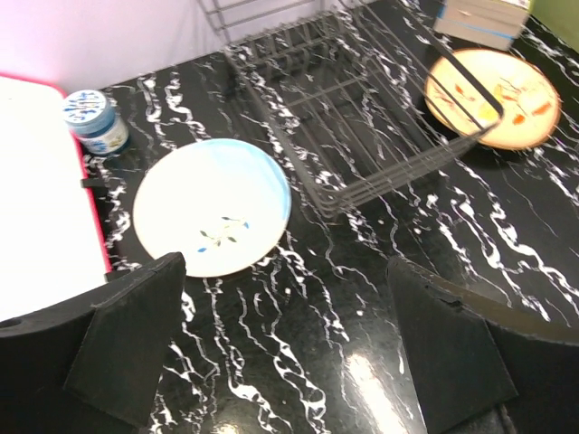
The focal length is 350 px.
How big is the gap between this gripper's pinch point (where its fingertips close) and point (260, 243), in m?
0.306

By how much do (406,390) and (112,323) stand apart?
378mm

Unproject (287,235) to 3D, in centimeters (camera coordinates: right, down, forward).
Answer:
(-0.5, 2.0, 46.6)

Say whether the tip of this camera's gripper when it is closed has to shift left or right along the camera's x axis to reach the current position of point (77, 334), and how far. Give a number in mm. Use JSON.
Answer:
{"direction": "left", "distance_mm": 44}

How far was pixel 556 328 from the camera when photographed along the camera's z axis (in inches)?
3.03

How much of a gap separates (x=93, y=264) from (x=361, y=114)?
43.2cm

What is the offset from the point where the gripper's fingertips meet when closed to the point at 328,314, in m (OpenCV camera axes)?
(0.047, 0.093, 0.272)

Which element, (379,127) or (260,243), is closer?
(260,243)

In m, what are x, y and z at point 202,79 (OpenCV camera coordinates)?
(-0.149, -0.238, 0.591)

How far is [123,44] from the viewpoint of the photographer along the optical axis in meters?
0.541

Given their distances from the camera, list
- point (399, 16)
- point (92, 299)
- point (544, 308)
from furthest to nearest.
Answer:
1. point (399, 16)
2. point (544, 308)
3. point (92, 299)

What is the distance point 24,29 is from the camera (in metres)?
0.469

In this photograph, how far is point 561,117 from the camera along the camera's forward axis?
54.6 centimetres

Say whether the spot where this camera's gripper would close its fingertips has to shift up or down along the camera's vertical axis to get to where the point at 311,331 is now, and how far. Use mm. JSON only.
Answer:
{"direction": "down", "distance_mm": 111}

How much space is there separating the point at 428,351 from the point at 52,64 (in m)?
0.633

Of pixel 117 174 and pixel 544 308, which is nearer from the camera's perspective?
pixel 544 308

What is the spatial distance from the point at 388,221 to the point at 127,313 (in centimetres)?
41.7

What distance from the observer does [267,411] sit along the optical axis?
1.237 feet

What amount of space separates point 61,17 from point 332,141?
0.411m

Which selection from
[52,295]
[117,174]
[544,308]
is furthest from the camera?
[117,174]

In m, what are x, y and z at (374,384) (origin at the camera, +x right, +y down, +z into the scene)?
(0.092, 0.182, 0.388)

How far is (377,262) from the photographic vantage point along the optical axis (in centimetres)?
44.8

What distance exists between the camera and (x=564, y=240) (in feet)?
1.503

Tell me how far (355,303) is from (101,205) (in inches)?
14.47

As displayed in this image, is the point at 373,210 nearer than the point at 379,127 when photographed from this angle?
Yes

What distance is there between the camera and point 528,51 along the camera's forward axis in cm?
61.2

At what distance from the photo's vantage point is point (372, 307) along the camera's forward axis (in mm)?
424
